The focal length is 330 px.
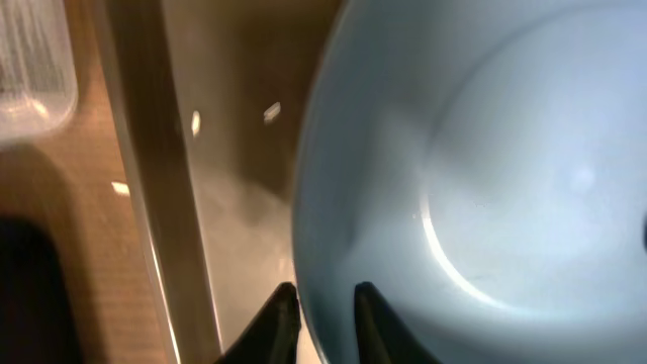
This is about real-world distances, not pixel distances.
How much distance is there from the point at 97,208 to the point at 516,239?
16.5 centimetres

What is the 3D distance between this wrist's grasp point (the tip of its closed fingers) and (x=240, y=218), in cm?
4.8

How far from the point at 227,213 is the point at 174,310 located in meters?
0.051

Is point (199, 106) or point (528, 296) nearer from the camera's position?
point (199, 106)

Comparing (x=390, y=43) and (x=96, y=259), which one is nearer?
(x=390, y=43)

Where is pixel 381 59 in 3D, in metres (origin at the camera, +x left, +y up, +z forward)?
(-0.019, 0.042, 0.111)

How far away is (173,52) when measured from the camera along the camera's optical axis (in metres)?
0.109

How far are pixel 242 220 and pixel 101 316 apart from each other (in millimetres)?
79

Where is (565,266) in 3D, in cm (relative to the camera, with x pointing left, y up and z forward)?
(-9.8, -3.4, 13.3)

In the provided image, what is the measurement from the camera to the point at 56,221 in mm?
128

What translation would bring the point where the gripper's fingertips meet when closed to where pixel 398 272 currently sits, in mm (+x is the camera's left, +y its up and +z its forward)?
(-29, -2, 33)

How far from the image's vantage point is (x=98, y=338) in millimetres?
143

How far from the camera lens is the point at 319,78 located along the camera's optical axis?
111mm

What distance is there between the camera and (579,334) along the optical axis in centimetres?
13.8

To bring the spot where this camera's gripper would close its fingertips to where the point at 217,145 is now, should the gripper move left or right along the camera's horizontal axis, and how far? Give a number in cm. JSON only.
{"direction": "left", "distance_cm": 3.8}

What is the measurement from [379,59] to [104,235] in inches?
4.90

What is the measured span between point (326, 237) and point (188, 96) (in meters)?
0.069

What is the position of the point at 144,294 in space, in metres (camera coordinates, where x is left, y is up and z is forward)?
(0.076, -0.047, 0.136)

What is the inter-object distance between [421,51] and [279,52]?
48 millimetres

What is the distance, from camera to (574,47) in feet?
0.362

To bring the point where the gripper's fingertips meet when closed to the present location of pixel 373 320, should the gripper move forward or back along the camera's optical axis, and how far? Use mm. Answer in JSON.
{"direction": "back", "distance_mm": 25}

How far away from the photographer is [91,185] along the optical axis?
12.3cm

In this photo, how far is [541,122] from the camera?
117mm

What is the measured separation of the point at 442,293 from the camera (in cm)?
13.4

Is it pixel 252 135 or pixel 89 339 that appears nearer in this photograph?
pixel 252 135
